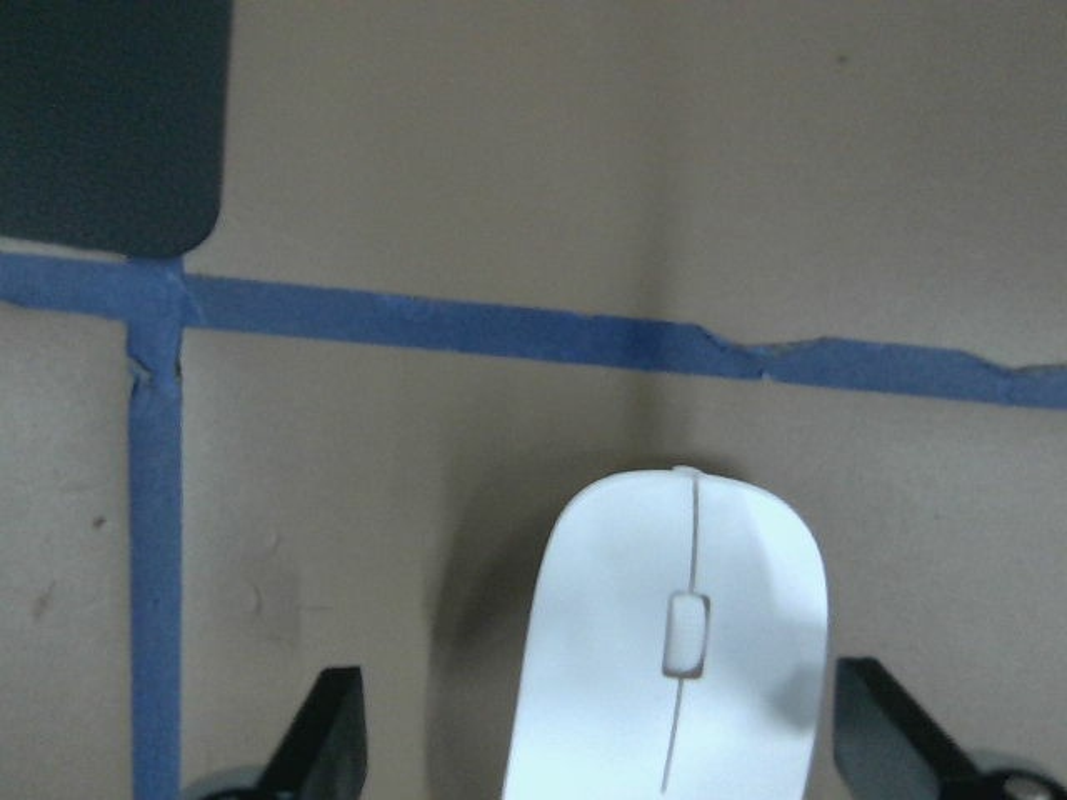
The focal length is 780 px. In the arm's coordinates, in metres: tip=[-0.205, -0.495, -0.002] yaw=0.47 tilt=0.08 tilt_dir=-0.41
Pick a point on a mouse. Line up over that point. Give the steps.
Mouse: at (676, 650)
Going straight down, the gripper lands at: (593, 679)
Gap right in the picture: about 0.012 m
Gap up in the picture: about 0.017 m
Picture right, in the arm's axes = (cos(yaw), sin(yaw)) = (cos(0.47), sin(0.47)) = (0.892, 0.453)
Picture up, in the arm's axes = (-sin(yaw), cos(yaw)) = (-0.453, 0.892)
Move = gap right * picture right + gap up * picture up = 0.012 * (0.892, 0.453) + 0.017 * (-0.453, 0.892) = (0.003, 0.021) m
New position = tip + move = (-0.205, -0.495) + (0.003, 0.021) = (-0.202, -0.474) m
Length of the move = sqrt(0.003^2 + 0.021^2) = 0.021 m
Lined up to begin with (within 0.02 m)? 0.021 >= 0.02, so no
